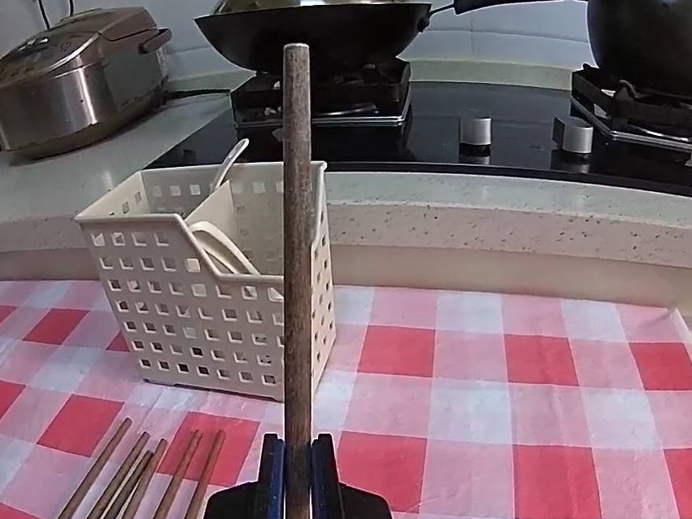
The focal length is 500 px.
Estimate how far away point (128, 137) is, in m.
0.706
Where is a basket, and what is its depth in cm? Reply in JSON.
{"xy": [198, 325], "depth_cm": 33.0}
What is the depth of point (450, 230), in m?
0.378
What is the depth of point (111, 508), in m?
0.290
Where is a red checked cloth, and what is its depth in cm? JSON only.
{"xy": [528, 436], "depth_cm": 30.0}
